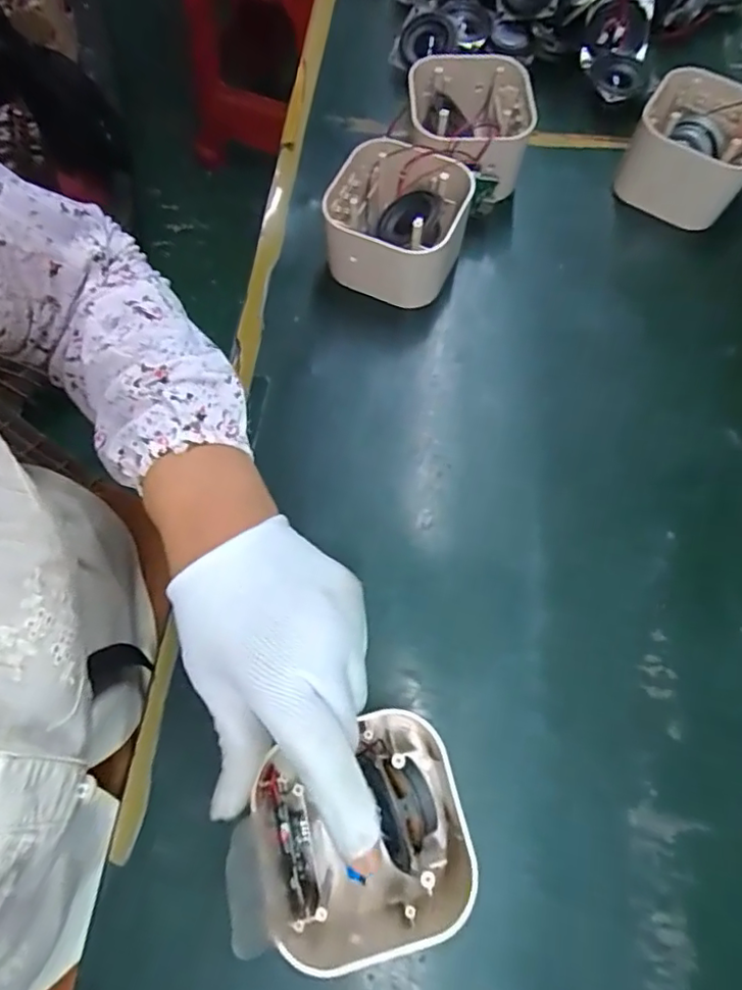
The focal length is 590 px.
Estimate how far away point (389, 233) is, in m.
0.388
